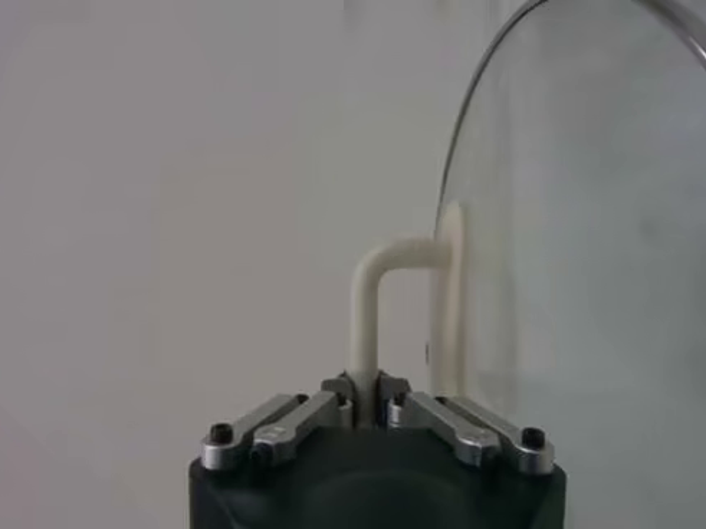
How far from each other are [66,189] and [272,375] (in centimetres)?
33.5

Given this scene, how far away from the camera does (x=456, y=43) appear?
1.799 feet

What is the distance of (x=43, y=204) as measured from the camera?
0.564 meters

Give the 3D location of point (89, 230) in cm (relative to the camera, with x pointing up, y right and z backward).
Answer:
(4.1, -31.7, -56.3)

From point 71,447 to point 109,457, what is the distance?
0.166 feet

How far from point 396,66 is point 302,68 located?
4.26 inches

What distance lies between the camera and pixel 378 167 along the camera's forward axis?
553mm

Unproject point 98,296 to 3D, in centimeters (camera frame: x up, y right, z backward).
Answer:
(-3.9, -30.8, -56.5)

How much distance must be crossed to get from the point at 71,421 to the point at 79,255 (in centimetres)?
20.7

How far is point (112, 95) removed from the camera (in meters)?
0.559

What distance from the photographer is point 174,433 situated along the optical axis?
0.570m

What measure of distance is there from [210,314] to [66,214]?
21.2cm

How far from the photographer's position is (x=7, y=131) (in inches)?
22.11

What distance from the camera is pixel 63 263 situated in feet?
1.855

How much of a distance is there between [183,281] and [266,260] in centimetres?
10.4

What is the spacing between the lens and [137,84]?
558 millimetres

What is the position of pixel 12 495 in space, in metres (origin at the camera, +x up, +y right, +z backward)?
(-0.291, -0.430, -0.579)

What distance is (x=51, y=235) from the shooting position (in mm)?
565
